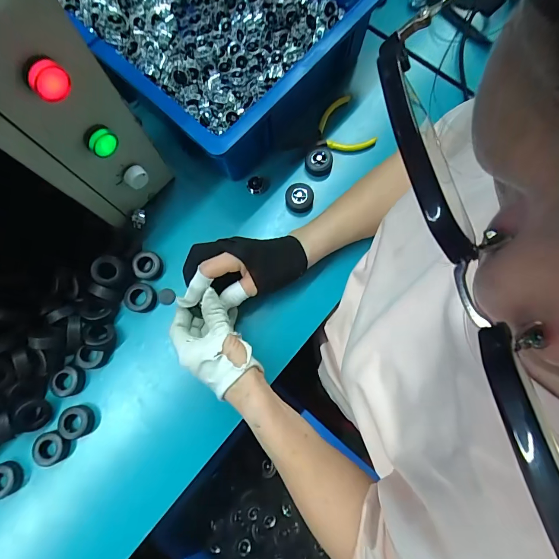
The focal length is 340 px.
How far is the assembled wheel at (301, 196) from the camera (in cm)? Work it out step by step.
Opposite edges: (299, 182), (299, 213)
Actual span ~ 4.1 cm
Apparent span = 213 - 182 = 31 px
Depth = focal length * actual span / apparent span = 340 * 4.1 / 31 = 45.0 cm
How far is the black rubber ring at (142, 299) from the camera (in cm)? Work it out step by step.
Opposite edges: (123, 297), (157, 297)
Actual span ~ 4.3 cm
Apparent span = 157 - 123 = 34 px
Depth = focal length * actual span / apparent span = 340 * 4.3 / 34 = 43.0 cm
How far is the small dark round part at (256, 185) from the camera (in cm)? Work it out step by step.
Opposite edges: (255, 175), (255, 194)
Actual span ~ 2.6 cm
Apparent span = 194 - 175 = 19 px
Depth = focal length * actual span / apparent span = 340 * 2.6 / 19 = 46.5 cm
